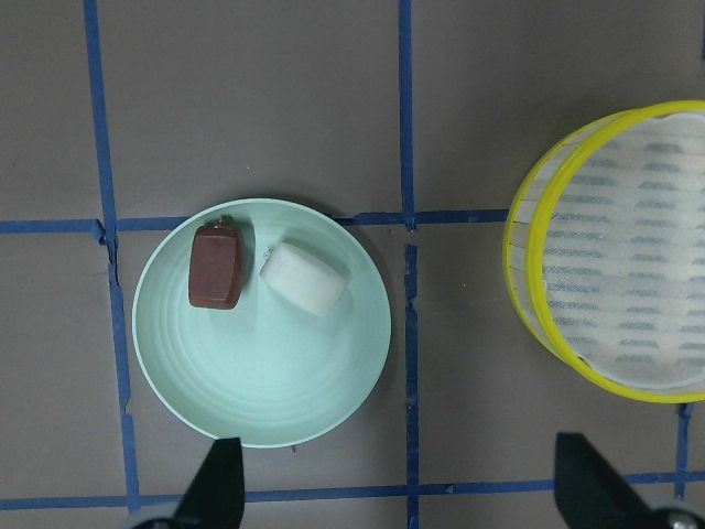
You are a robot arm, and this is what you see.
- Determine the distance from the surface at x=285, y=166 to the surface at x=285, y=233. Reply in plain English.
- The surface at x=285, y=166 and the surface at x=285, y=233 are 54 millimeters apart.
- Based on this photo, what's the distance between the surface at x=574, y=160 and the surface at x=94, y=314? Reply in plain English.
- The Euclidean distance from the surface at x=574, y=160 to the surface at x=94, y=314 measures 394 millimeters.
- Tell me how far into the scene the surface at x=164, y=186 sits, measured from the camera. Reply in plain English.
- From where the picture was taken, the surface at x=164, y=186 is about 413 millimeters away.
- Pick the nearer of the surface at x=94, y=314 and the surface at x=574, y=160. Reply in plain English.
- The surface at x=94, y=314 and the surface at x=574, y=160 differ in depth, and the closer of them is the surface at x=574, y=160.
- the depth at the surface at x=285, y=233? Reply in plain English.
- The surface at x=285, y=233 has a depth from the camera of 417 millimeters.
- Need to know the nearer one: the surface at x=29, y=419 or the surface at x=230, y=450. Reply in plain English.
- Looking at the surface at x=29, y=419 and the surface at x=230, y=450, the camera sits closer to the surface at x=230, y=450.
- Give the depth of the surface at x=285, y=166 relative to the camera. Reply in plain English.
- The camera is separated from the surface at x=285, y=166 by 415 millimeters.
